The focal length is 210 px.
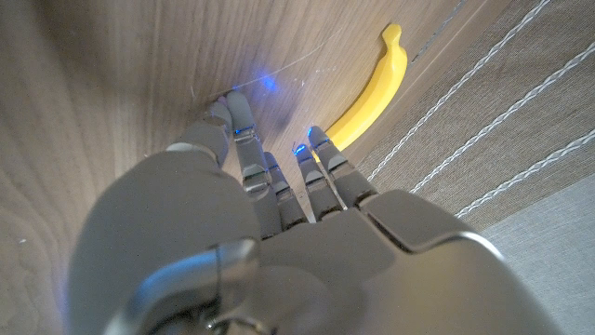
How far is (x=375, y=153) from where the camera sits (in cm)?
43.8

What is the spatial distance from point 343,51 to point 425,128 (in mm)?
519

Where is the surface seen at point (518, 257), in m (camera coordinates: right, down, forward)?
(0.500, 0.173, 0.462)

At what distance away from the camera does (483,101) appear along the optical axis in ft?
1.520

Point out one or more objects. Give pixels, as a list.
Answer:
- banana [369, 98]

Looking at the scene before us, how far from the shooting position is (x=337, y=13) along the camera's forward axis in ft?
0.358

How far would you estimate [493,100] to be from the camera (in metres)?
0.453

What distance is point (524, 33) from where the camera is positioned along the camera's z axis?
0.411 m

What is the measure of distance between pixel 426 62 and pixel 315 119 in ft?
0.523

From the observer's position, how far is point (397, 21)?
14.5 centimetres

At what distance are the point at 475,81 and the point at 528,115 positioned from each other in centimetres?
11.6

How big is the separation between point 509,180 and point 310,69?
574mm

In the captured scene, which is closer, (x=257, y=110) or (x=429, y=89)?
(x=257, y=110)

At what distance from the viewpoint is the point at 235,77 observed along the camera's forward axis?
0.102m

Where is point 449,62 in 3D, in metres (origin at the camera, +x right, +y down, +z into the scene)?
(0.216, -0.138, 0.286)

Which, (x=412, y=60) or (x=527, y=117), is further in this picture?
(x=527, y=117)

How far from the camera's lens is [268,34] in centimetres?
9.5

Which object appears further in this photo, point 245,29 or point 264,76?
point 264,76
